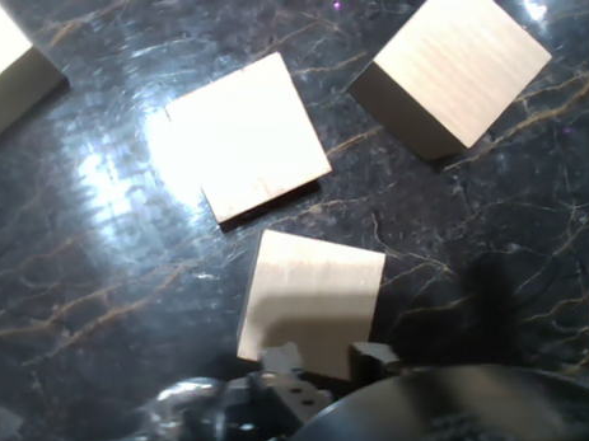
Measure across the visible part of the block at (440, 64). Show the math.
True span ≈ 6.0 cm
Edges: (401, 29), (497, 116)
Span in the image = √((497 − 401)² + (116 − 29)²) = 130 px
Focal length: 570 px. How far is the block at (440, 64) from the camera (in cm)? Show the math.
Depth = focal length × true span / span in the image = 570 × 6.0 / 130 = 26.3 cm
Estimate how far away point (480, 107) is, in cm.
26.6
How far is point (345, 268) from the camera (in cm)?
26.4
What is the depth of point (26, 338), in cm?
32.1
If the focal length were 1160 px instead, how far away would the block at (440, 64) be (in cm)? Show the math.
Depth = focal length × true span / span in the image = 1160 × 6.0 / 130 = 53.5 cm
